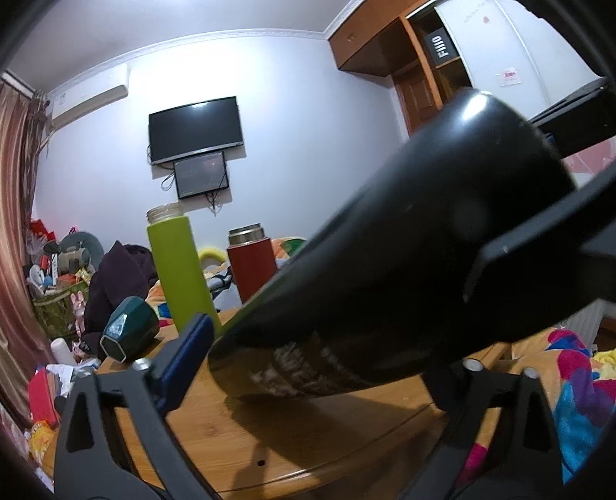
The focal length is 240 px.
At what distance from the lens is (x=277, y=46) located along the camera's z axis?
5.377ft

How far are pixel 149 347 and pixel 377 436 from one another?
12.30 inches

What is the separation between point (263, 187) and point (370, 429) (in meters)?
1.85

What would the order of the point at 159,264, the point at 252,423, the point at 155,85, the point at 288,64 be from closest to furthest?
the point at 252,423, the point at 159,264, the point at 155,85, the point at 288,64

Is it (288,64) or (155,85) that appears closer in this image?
(155,85)

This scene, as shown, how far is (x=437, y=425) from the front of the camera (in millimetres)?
92

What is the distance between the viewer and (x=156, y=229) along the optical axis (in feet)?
0.80

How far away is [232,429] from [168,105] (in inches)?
83.04

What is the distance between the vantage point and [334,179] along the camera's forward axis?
6.693ft

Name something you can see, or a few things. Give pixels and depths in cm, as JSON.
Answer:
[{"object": "wooden table", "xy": [308, 442], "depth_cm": 10.7}, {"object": "tall black cup", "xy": [385, 277], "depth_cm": 4.5}]

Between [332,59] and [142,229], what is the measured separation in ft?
7.87

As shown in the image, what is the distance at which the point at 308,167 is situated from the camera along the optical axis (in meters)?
1.94

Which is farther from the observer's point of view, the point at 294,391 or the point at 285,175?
the point at 285,175

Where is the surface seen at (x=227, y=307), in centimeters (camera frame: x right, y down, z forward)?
(-18.1, 13.2, 50.0)

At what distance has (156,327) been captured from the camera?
0.925 feet

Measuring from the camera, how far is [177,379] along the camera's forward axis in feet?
0.23

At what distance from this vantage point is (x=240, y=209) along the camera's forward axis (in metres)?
1.77

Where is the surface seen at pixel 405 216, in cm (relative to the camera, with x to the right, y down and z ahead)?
(1.8, -0.6, 4.2)
